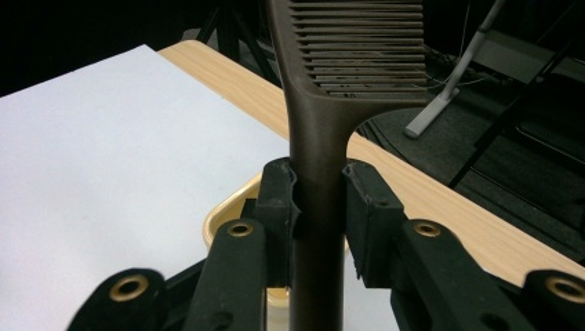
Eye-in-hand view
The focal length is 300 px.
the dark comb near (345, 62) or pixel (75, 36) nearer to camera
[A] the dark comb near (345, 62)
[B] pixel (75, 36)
[A]

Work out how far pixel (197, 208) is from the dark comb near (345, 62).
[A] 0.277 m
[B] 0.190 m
[A]

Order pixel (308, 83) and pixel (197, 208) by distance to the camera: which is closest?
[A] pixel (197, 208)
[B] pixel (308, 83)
[B]

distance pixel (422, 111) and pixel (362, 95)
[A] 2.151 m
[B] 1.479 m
[B]

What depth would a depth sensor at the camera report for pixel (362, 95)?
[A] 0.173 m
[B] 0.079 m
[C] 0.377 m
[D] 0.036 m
[B]

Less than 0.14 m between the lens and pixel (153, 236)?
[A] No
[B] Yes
[A]

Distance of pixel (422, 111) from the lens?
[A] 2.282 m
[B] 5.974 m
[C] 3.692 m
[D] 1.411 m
[D]

